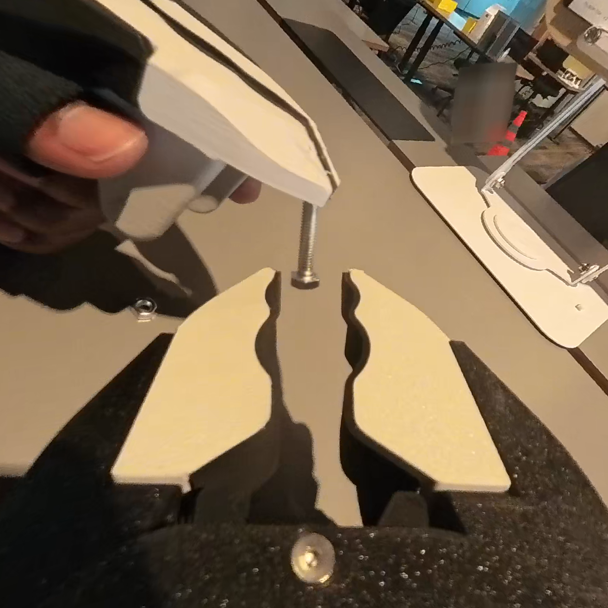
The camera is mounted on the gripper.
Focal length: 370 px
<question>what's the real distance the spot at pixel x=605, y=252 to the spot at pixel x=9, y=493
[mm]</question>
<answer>approximately 2340 millimetres</answer>
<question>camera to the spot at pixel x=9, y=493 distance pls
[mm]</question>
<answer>approximately 126 millimetres</answer>
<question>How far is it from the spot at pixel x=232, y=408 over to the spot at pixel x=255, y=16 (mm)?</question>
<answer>approximately 546 millimetres</answer>
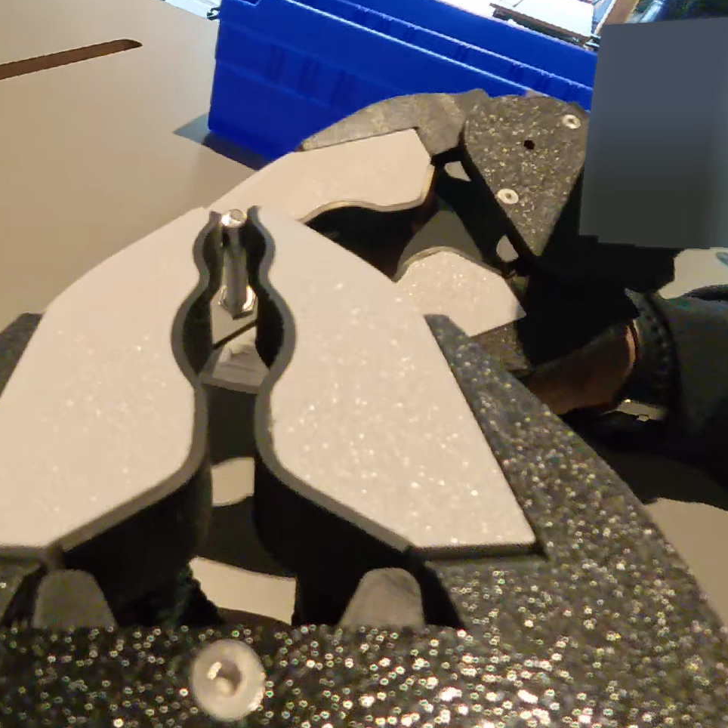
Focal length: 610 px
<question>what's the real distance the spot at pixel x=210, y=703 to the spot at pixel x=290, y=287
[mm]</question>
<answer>approximately 63 millimetres</answer>
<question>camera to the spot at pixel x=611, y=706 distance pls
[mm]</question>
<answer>approximately 62 millimetres</answer>
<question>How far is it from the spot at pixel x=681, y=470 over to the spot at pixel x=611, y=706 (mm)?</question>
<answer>approximately 280 millimetres</answer>
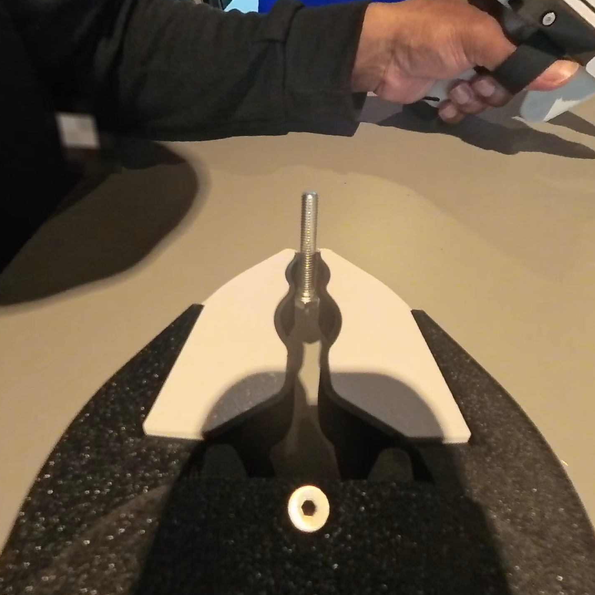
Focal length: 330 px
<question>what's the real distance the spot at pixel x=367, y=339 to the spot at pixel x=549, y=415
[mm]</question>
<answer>approximately 131 millimetres</answer>
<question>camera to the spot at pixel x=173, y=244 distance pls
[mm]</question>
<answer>approximately 245 millimetres</answer>
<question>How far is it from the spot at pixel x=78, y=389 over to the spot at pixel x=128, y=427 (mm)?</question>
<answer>approximately 156 millimetres</answer>
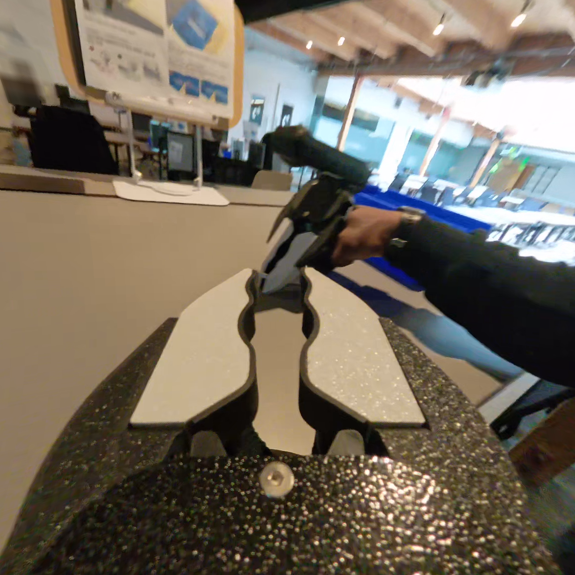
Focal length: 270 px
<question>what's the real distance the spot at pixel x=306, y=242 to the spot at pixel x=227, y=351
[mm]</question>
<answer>approximately 239 millimetres</answer>
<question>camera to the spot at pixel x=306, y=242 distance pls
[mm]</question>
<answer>approximately 306 millimetres</answer>
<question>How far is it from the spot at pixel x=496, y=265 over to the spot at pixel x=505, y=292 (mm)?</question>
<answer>approximately 28 millimetres</answer>
